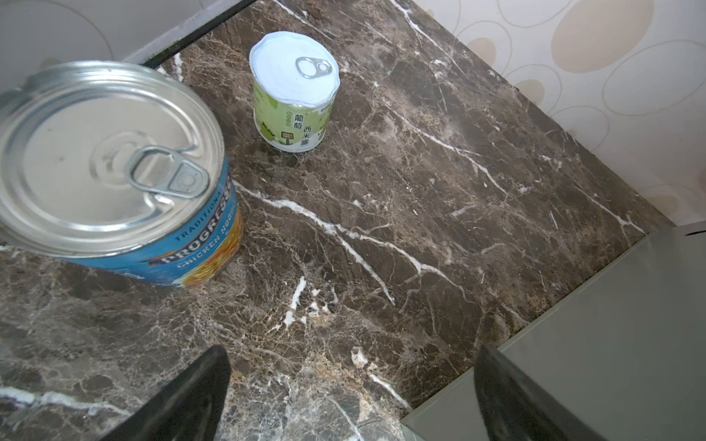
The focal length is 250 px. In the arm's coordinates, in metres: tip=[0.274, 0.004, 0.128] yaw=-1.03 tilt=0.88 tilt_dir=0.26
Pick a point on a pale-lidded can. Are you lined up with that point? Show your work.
Pale-lidded can: at (292, 65)
Where the gripper would land if it went straight down: (299, 342)
Error right in the image ≈ -0.029 m
Error up in the image ≈ 0.205 m
Image right, in the arm's axes = (cos(yaw), sin(yaw)) = (cos(-1.03), sin(-1.03)) = (0.515, -0.857)
Image up, in the arm's axes = (-sin(yaw), cos(yaw)) = (0.857, 0.515)
Move = error right * image right + error up * image up = -0.029 * (0.515, -0.857) + 0.205 * (0.857, 0.515) = (0.161, 0.130) m
New position = tip + move = (0.274, 0.004) + (0.161, 0.130) = (0.435, 0.134) m
Distance to move = sqrt(0.161^2 + 0.130^2) = 0.207 m
Lined up (within 0.02 m)? 0.207 >= 0.02, so no
